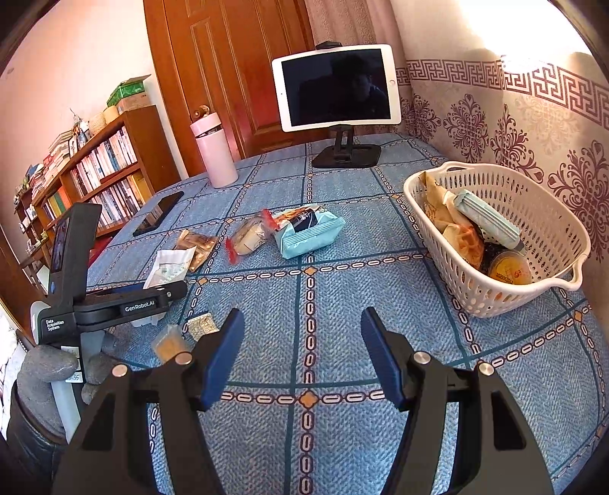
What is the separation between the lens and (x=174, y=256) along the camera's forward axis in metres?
0.27

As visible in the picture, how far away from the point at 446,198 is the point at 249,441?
23.9 cm

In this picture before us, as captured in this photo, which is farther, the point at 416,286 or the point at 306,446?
the point at 416,286

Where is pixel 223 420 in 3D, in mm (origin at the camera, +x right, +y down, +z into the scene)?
(-58, 123, 130)

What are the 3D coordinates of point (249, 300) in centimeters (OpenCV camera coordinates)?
(-5.2, 4.8, 21.9)

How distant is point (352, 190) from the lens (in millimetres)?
350

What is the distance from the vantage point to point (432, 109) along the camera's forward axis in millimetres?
382

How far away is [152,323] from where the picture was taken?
21.4cm

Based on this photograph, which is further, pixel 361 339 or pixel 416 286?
pixel 416 286

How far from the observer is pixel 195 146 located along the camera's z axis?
1.02 meters

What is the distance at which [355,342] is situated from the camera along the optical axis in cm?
16.5

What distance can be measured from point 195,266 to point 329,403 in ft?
0.72

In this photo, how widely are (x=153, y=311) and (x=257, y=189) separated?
1.039 feet

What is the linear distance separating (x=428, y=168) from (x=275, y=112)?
814 millimetres

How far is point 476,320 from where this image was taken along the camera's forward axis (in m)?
0.14

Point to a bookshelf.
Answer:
(107, 171)

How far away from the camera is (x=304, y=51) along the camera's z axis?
0.73 metres

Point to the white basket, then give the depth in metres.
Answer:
[495,301], 0.105 metres
